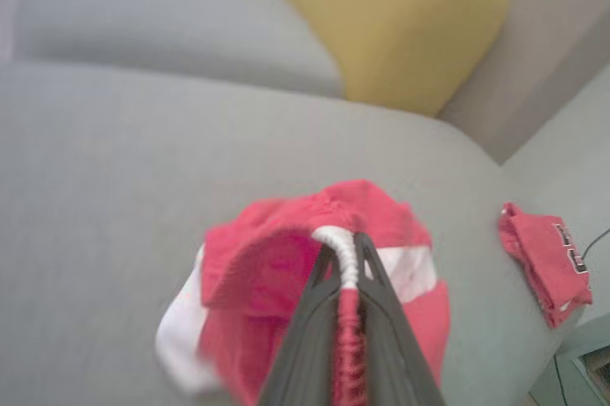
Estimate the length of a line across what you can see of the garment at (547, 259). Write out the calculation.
Physical span: about 17.4 cm
Opposite edges: (516, 204), (576, 308)
Apparent span = sqrt((576 - 516)^2 + (308 - 204)^2) = 120 px
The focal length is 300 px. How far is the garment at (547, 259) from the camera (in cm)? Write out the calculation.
Distance = focal length * physical span / apparent span = 300 * 17.4 / 120 = 43.5 cm
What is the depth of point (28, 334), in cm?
14.1
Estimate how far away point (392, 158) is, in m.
0.436
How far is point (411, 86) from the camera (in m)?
0.747
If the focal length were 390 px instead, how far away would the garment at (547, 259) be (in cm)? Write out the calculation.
Distance = focal length * physical span / apparent span = 390 * 17.4 / 120 = 56.5 cm
